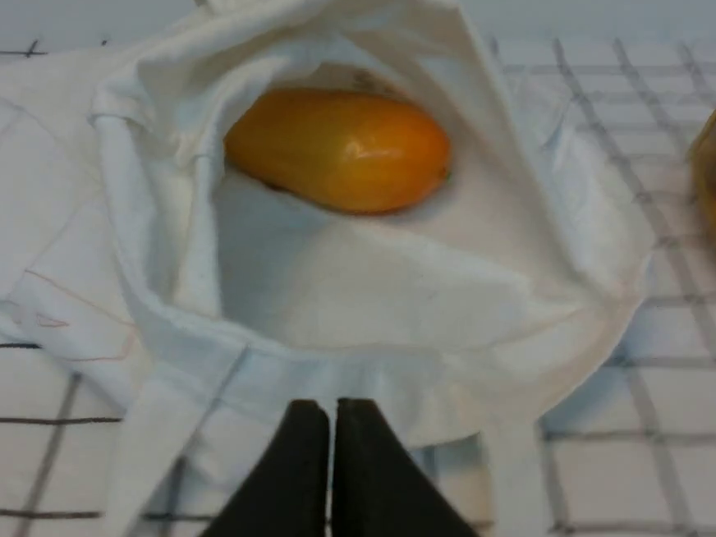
**Determine whether the surface at x=244, y=268 or the surface at x=447, y=454 is closer to the camera.**
surface at x=447, y=454

**Determine whether the surface at x=291, y=470 or the surface at x=670, y=466 is closer to the camera.**
surface at x=291, y=470

**Determine whether the surface at x=231, y=295 or the surface at x=71, y=8 is closer to the camera.**
surface at x=231, y=295

**Let me know the depth of the surface at x=93, y=433. (Unit: millimetres) Number only.**
292

